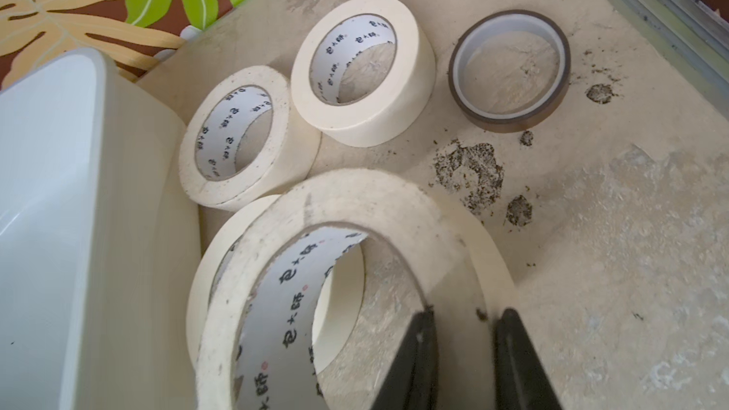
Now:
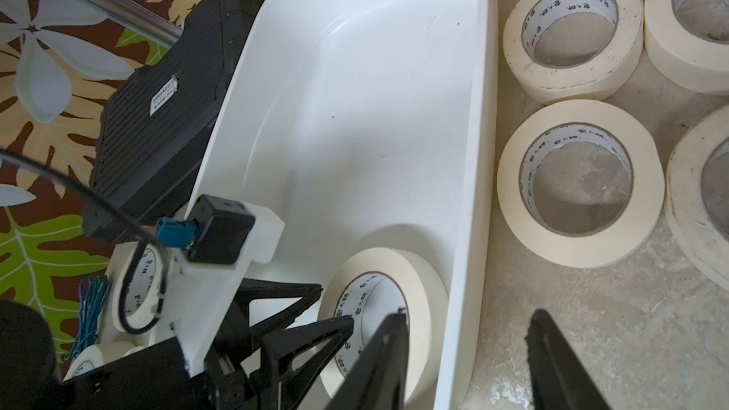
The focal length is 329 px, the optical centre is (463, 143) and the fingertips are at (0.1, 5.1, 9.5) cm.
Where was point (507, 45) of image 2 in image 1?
[182, 172]
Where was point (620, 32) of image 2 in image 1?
[275, 122]
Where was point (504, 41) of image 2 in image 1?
[179, 169]
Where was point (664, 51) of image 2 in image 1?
[314, 126]
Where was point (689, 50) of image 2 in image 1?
[327, 119]
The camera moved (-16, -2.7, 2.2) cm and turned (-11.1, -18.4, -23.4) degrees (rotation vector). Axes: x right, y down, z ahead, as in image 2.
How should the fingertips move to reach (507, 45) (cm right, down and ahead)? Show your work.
Same point in image 1: (182, 172)
Lens distortion: small
Without the rotation = (182, 172) rotated by (11.1, 18.4, 23.4) degrees = (343, 32)
Parallax in x = 343 − 507 = -164 px
Pixels from centre = 343 − 463 = -120 px
Depth = (focal length × move right − pixels from centre × move ahead) ÷ parallax = (329 × (-16) − (-120) × 2.2) ÷ (-164) = (-5264 − (-264)) ÷ (-164) = -5000 ÷ (-164) = 30.5 cm
Right of the camera ≈ 4.1 cm
Down from the camera ≈ -8.4 cm
From the fingertips = (right, down, depth) − fingertips = (4.1, -8.4, 30.5) − (0.1, 5.1, 9.5) = (4.0, -13.5, 21.0) cm
Is that point where the fingertips would close? no
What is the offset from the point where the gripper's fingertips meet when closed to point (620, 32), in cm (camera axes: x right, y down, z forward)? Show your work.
Same point in image 1: (275, 122)
Lens distortion: small
Without the rotation = (275, 122) rotated by (11.1, 18.4, 23.4) degrees = (423, 15)
Parallax in x = 423 − 620 = -197 px
Pixels from centre = 423 − 463 = -40 px
Depth = (focal length × move right − pixels from centre × move ahead) ÷ parallax = (329 × (-16) − (-40) × 2.2) ÷ (-197) = (-5264 − (-88)) ÷ (-197) = -5176 ÷ (-197) = 26.3 cm
Right of the camera ≈ 12.5 cm
Down from the camera ≈ -8.2 cm
From the fingertips = (right, down, depth) − fingertips = (12.5, -8.2, 26.3) − (0.1, 5.1, 9.5) = (12.4, -13.3, 16.8) cm
Is that point where the fingertips would close? no
